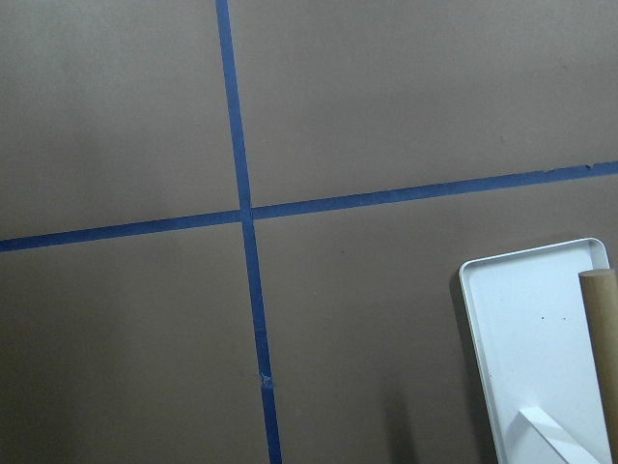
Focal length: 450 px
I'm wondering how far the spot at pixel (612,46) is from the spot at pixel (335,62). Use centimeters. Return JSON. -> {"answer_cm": 21.1}
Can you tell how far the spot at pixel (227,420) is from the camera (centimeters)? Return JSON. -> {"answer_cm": 36.0}
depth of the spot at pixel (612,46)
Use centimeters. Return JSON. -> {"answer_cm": 33.9}
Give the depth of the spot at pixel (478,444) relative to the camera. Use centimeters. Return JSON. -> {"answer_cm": 34.2}
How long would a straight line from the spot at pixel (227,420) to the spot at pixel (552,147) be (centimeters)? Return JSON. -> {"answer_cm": 33.1}
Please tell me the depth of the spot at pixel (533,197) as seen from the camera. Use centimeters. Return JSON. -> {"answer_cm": 34.3}
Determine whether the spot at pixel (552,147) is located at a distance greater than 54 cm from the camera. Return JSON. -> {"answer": false}
